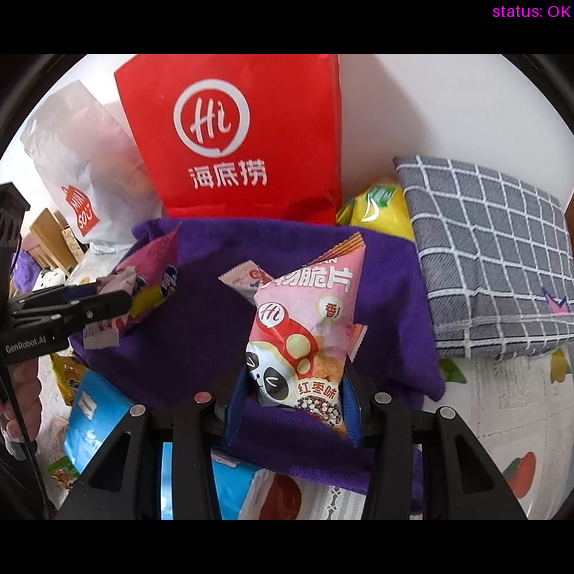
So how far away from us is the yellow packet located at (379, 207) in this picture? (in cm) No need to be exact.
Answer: 21 centimeters
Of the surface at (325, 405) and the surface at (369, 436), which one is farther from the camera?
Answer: the surface at (325, 405)
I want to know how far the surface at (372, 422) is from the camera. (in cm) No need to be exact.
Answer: 6 centimeters
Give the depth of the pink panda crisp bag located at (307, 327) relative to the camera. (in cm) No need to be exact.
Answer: 9 centimeters
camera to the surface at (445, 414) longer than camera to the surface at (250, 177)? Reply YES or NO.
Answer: NO
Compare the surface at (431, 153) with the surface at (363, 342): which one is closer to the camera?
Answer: the surface at (363, 342)
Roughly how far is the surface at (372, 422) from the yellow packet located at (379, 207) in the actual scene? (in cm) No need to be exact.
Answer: 21 centimeters
